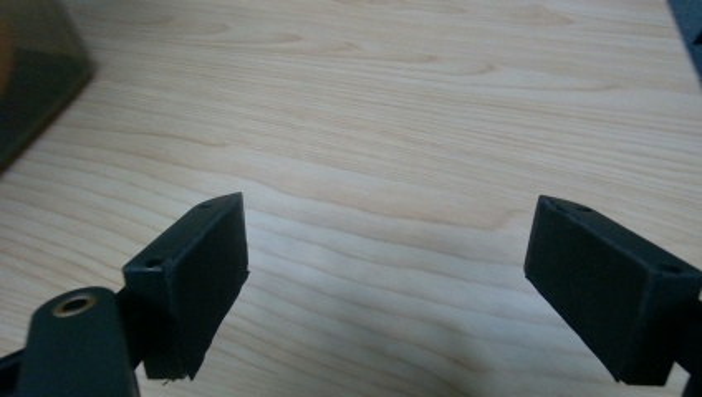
The camera is separated from the point at (168, 154) by 6.7 inches.
The camera is separated from the point at (317, 157) by 6.6 inches.
The camera is separated from the point at (421, 63) by 8.1 inches.
The camera is separated from the point at (487, 262) by 5.3 inches.
The camera is separated from the point at (121, 91) by 7.7 inches.
The camera is separated from the point at (490, 103) by 7.3 inches.
